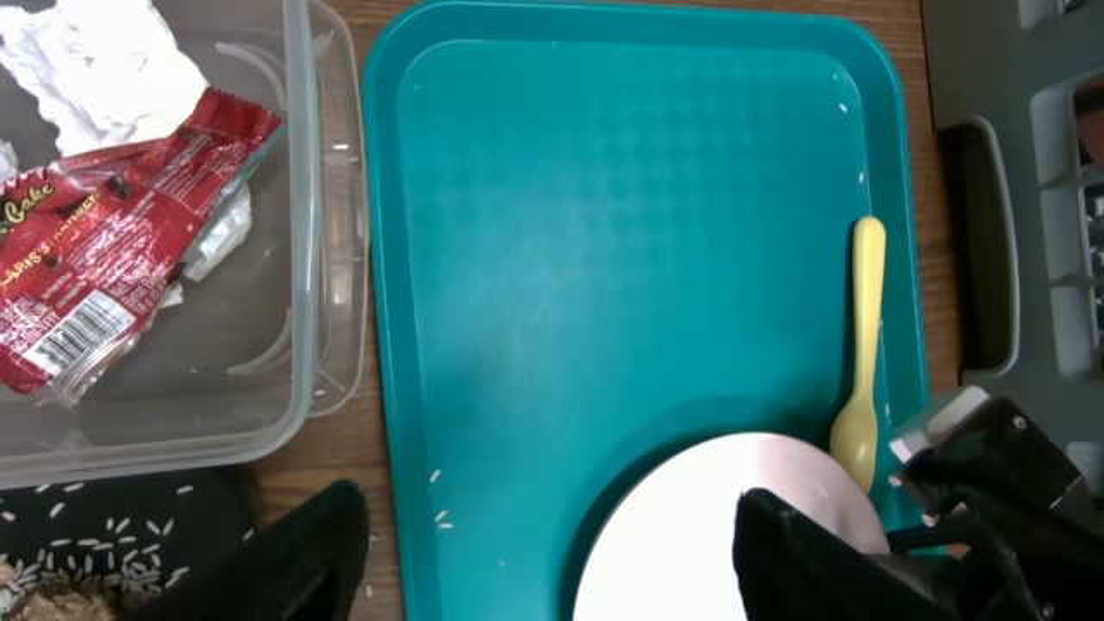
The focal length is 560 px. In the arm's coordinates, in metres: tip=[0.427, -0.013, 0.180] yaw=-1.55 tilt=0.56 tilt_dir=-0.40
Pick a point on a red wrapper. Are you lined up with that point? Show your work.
Red wrapper: pixel (106, 214)
Where the gripper would land: (457, 398)
Error right in the picture ≈ -0.131 m
Error up in the picture ≈ 0.073 m
Picture right, in the arm's axes = (cos(yaw), sin(yaw)) = (cos(-1.55), sin(-1.55)) = (0.021, -1.000)
Picture up, in the arm's axes = (-sin(yaw), cos(yaw)) = (1.000, 0.021)
Move = error right * picture right + error up * picture up = -0.131 * (0.021, -1.000) + 0.073 * (1.000, 0.021) = (0.070, 0.133) m
Target = tip + move = (0.427, -0.013) + (0.070, 0.133) = (0.497, 0.120) m
Length of the move = sqrt(0.070^2 + 0.133^2) = 0.150 m
Lined up (within 0.02 m)? 0.150 >= 0.02, so no
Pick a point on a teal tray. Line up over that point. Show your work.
Teal tray: pixel (633, 156)
Where the gripper would land: (457, 398)
Error right in the picture ≈ 0.091 m
Error up in the picture ≈ 0.126 m
Picture right, in the arm's axes = (cos(yaw), sin(yaw)) = (cos(-1.55), sin(-1.55)) = (0.021, -1.000)
Picture up, in the arm's axes = (-sin(yaw), cos(yaw)) = (1.000, 0.021)
Move = error right * picture right + error up * picture up = 0.091 * (0.021, -1.000) + 0.126 * (1.000, 0.021) = (0.128, -0.088) m
Target = tip + move = (0.427, -0.013) + (0.128, -0.088) = (0.555, -0.101) m
Length of the move = sqrt(0.128^2 + (-0.088)^2) = 0.155 m
Already lined up (within 0.02 m)? 0.155 >= 0.02, so no
